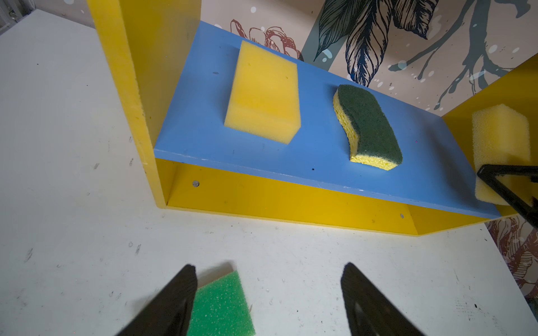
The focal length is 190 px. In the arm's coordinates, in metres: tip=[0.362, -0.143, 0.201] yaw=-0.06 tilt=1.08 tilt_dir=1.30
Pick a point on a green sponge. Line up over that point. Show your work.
Green sponge: pixel (221, 305)
Going straight down, the gripper lands at: (215, 286)
Error right in the picture: about 0.009 m
Error up in the picture: about -0.018 m
Picture right, in the arm's axes = (cos(yaw), sin(yaw)) = (cos(-0.06), sin(-0.06)) = (0.998, -0.060)
Picture up, in the arm's axes = (-sin(yaw), cos(yaw)) = (0.060, 0.998)
Move = error right * picture right + error up * picture up = 0.009 * (0.998, -0.060) + (-0.018) * (0.060, 0.998) = (0.008, -0.019) m
New position = tip + move = (0.362, -0.143) + (0.008, -0.019) = (0.370, -0.162) m
Length of the move = sqrt(0.008^2 + (-0.019)^2) = 0.021 m
Already lined up (within 0.02 m)? 0.021 >= 0.02, so no
